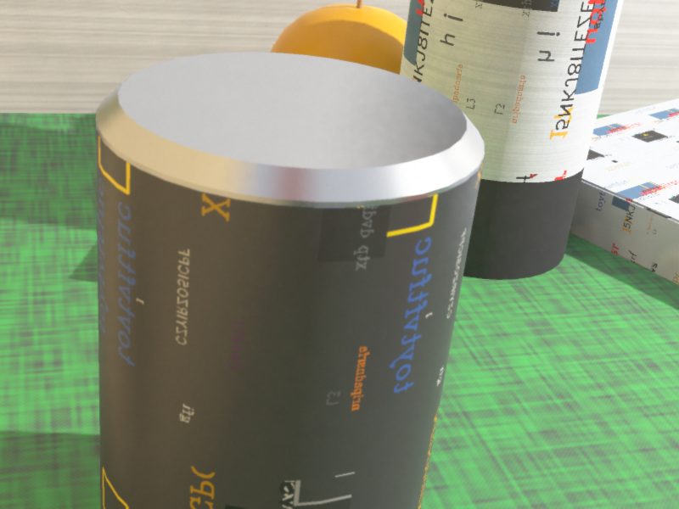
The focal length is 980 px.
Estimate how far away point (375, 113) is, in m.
0.185
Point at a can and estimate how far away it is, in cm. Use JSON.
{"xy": [276, 281], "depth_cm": 16.2}
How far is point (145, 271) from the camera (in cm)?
17.0
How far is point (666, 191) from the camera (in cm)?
40.0
